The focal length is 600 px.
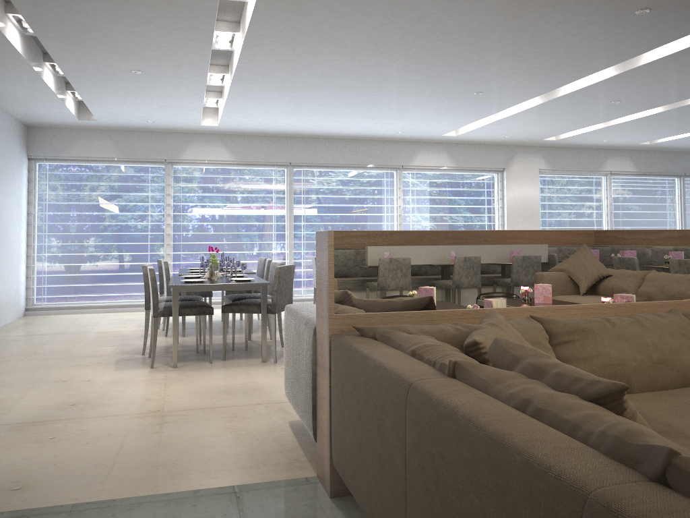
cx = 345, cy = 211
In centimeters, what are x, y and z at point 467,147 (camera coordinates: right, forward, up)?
(197, 960, 104)

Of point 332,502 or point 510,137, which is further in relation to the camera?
point 510,137

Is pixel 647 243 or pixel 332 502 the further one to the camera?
pixel 647 243

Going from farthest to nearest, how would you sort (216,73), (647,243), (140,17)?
(216,73) → (140,17) → (647,243)

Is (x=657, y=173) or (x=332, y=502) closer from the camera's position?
(x=332, y=502)

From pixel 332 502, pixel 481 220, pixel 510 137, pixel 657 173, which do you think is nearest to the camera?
pixel 332 502

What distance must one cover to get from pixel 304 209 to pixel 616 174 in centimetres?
559

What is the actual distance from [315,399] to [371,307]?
1.61 feet

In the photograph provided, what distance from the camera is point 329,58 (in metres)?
5.03

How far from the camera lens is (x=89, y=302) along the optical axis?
8141mm

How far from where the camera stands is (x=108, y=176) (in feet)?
27.3

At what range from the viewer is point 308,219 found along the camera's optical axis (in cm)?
904

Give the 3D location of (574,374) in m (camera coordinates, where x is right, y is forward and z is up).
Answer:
(0.49, 1.28, -0.35)

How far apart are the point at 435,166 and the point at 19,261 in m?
6.05

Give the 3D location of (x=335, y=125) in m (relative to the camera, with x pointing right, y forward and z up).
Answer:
(-0.12, 8.03, 1.16)

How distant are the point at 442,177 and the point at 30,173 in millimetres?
6025

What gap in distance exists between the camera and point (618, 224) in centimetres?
1048

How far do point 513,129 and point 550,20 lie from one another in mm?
4333

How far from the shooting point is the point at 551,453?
38.0 inches

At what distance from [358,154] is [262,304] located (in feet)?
15.6

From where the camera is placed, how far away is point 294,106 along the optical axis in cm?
683

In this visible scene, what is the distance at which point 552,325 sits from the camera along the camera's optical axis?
2287mm

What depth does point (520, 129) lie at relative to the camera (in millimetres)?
8379
